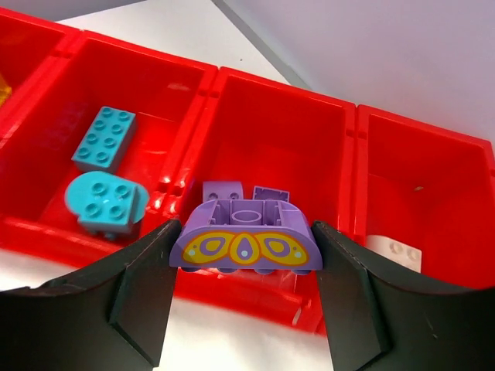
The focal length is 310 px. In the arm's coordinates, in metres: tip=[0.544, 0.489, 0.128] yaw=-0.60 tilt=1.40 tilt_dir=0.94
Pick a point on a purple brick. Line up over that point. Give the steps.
Purple brick: pixel (246, 247)
Where the gripper would land: (244, 226)
Error right in the picture ≈ -0.005 m
Error up in the picture ≈ -0.023 m
Picture right, in the arm's axes = (cos(yaw), sin(yaw)) = (cos(-0.60), sin(-0.60)) = (0.825, -0.565)
Picture up, in the arm's axes = (-sin(yaw), cos(yaw)) = (0.565, 0.825)
Move = error right × picture right + error up × picture up = -0.005 × (0.825, -0.565) + (-0.023) × (0.565, 0.825) = (-0.017, -0.016) m
Target = tip + move = (0.544, 0.489) + (-0.017, -0.016) = (0.527, 0.473) m
Distance to move = √((-0.017)² + (-0.016)²) = 0.023 m
Lined up to begin with (within 0.02 m)? 0.023 ≥ 0.02, so no
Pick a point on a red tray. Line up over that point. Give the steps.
Red tray: pixel (352, 131)
Where the gripper would land: (244, 226)
Error right in the picture ≈ 0.090 m
Error up in the picture ≈ 0.100 m
Picture right, in the arm's axes = (cos(yaw), sin(yaw)) = (cos(-0.60), sin(-0.60)) = (0.825, -0.565)
Picture up, in the arm's axes = (-sin(yaw), cos(yaw)) = (0.565, 0.825)
Move = error right × picture right + error up × picture up = 0.090 × (0.825, -0.565) + 0.100 × (0.565, 0.825) = (0.131, 0.032) m
Target = tip + move = (0.544, 0.489) + (0.131, 0.032) = (0.675, 0.521) m
Distance to move = √(0.131² + 0.032²) = 0.135 m
Lined up to begin with (within 0.02 m)? 0.135 ≥ 0.02, so no
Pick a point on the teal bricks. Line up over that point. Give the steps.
Teal bricks: pixel (104, 139)
Where the gripper would land: (244, 226)
Error right in the picture ≈ -0.110 m
Error up in the picture ≈ 0.111 m
Picture right, in the arm's axes = (cos(yaw), sin(yaw)) = (cos(-0.60), sin(-0.60)) = (0.825, -0.565)
Picture up, in the arm's axes = (-sin(yaw), cos(yaw)) = (0.565, 0.825)
Move = error right × picture right + error up × picture up = -0.110 × (0.825, -0.565) + 0.111 × (0.565, 0.825) = (-0.028, 0.154) m
Target = tip + move = (0.544, 0.489) + (-0.028, 0.154) = (0.516, 0.643) m
Distance to move = √((-0.028)² + 0.154²) = 0.157 m
Lined up to begin with (within 0.02 m)? 0.157 ≥ 0.02, so no
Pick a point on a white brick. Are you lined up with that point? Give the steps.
White brick: pixel (394, 251)
Where the gripper would land: (244, 226)
Error right in the picture ≈ 0.146 m
Error up in the picture ≈ 0.027 m, after correcting for the viewing angle (in raw pixels, the point is below the landing spot)
Picture right, in the arm's axes = (cos(yaw), sin(yaw)) = (cos(-0.60), sin(-0.60)) = (0.825, -0.565)
Picture up, in the arm's axes = (-sin(yaw), cos(yaw)) = (0.565, 0.825)
Move = error right × picture right + error up × picture up = 0.146 × (0.825, -0.565) + 0.027 × (0.565, 0.825) = (0.136, -0.060) m
Target = tip + move = (0.544, 0.489) + (0.136, -0.060) = (0.680, 0.429) m
Distance to move = √(0.136² + (-0.060)²) = 0.149 m
Lined up (within 0.02 m)? 0.149 ≥ 0.02, so no
